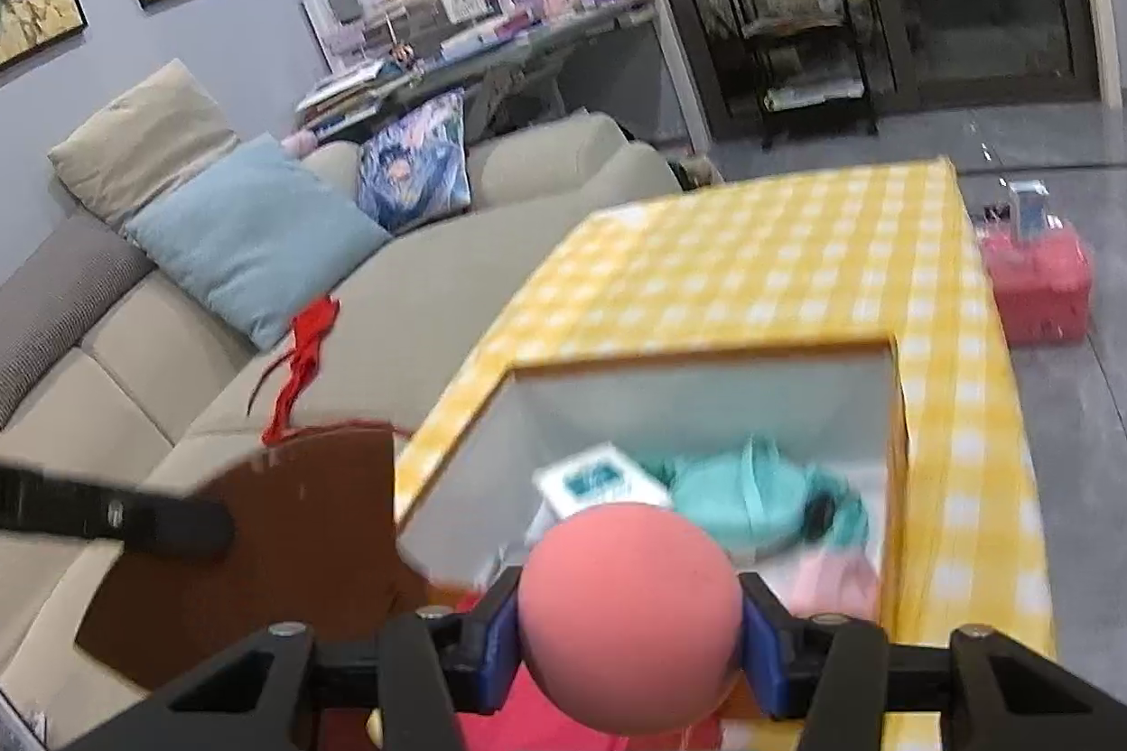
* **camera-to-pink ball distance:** 12.4 centimetres
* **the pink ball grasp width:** 4.3 centimetres
